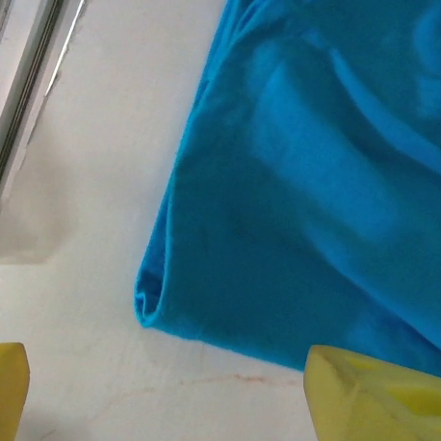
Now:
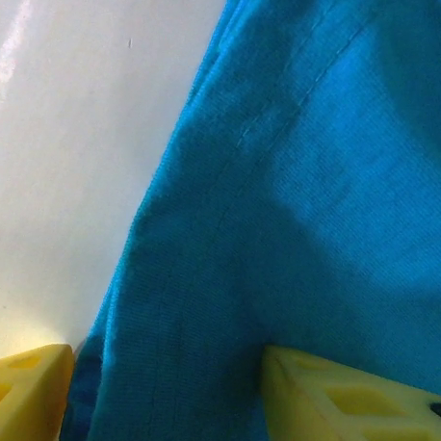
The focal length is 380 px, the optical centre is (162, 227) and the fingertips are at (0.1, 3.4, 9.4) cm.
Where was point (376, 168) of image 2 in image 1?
[298, 132]
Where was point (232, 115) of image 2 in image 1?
[219, 110]
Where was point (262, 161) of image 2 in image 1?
[238, 134]
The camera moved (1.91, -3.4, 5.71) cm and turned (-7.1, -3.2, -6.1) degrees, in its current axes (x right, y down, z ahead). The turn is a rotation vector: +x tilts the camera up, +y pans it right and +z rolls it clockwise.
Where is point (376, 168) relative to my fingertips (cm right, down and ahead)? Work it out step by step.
Match in image 1: (298, 132)
Lens distortion: small
Corrected for the turn = (298, 132) rotated by (7.1, 3.2, 6.1) degrees = (341, 95)
Shift in y = 95 - 168 = -73 px
Pixels from centre = 95 - 227 = -132 px
Depth = (focal length * move down - pixels from centre * move ahead) / shift = (380 * (-3.4) - (-132) * 5.71) / (-73) = (-1292 - (-753.72)) / (-73) = -538.28 / (-73) = 7.4 cm
Right of the camera = (x - centre x) * depth / focal length = (376 - 162) * 7.4 / 380 = 4.2 cm
Down from the camera = (y - centre y) * depth / focal length = (168 - 227) * 7.4 / 380 = -1.1 cm
Offset = (right, down, depth) - fingertips = (4.2, -1.1, 7.4) - (0.1, 3.4, 9.4) = (4.1, -4.5, -2.0) cm
Would closing now pinch that exact spot? no
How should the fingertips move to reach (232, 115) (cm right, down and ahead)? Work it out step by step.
Match in image 1: (219, 110)
Lens distortion: small
Corrected for the turn = (219, 110) rotated by (7.1, 3.2, 6.1) degrees = (260, 63)
Shift in y = 63 - 115 = -52 px
Pixels from centre = 63 - 227 = -164 px
Depth = (focal length * move down - pixels from centre * move ahead) / shift = (380 * (-3.4) - (-164) * 5.71) / (-52) = (-1292 - (-936.44)) / (-52) = -355.56 / (-52) = 6.8 cm
Right of the camera = (x - centre x) * depth / focal length = (232 - 162) * 6.8 / 380 = 1.3 cm
Down from the camera = (y - centre y) * depth / focal length = (115 - 227) * 6.8 / 380 = -2.0 cm
Offset = (right, down, depth) - fingertips = (1.3, -2.0, 6.8) - (0.1, 3.4, 9.4) = (1.2, -5.4, -2.6) cm
Would closing now pinch that exact spot? no
